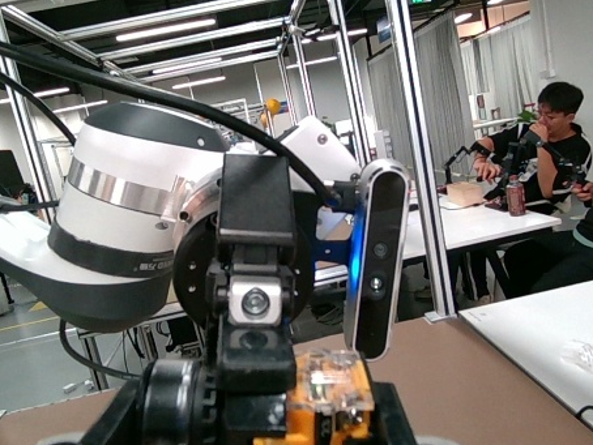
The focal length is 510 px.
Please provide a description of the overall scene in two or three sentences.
The photograph shows an indoor workspace resembling a robotics laboratory, with a large white and black robotic arm and dark mechanical parts in the foreground. Metal framing surrounds the area, and long ceiling lights are visible overhead. On the right, a person with dark hair is seated at a white table with a bottle and other items on it, in front of grey curtains.
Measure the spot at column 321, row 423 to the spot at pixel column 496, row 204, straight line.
about 2406 mm
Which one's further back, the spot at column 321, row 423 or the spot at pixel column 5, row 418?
the spot at pixel column 5, row 418
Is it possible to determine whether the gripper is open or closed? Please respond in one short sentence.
No, the gripper's fingertips are not clearly visible, so its state cannot be determined.
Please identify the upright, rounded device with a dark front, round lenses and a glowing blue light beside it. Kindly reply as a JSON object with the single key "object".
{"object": "camera"}
